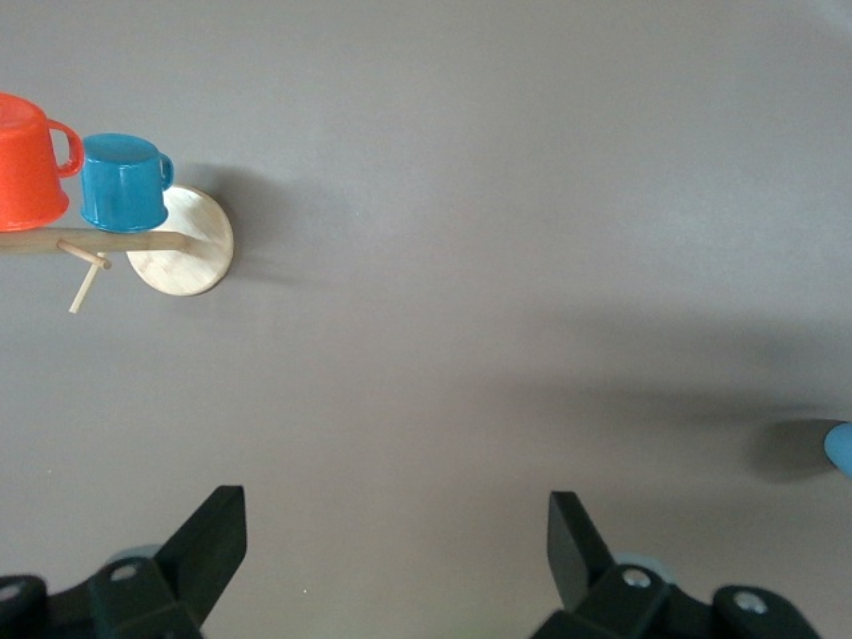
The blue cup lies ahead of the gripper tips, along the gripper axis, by 30.7 cm.
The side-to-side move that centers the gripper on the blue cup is 26.2 cm to the left.
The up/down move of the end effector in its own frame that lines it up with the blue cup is 16.9 cm up.
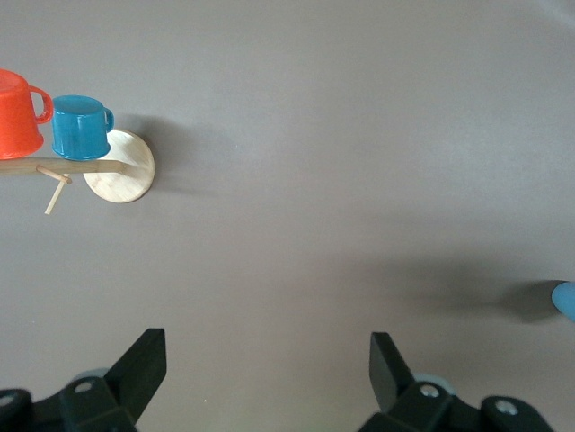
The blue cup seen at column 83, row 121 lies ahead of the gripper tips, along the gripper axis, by 31.6 cm.
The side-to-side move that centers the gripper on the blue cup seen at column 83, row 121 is 26.9 cm to the left.
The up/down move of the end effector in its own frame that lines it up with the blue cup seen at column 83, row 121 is 16.7 cm up.
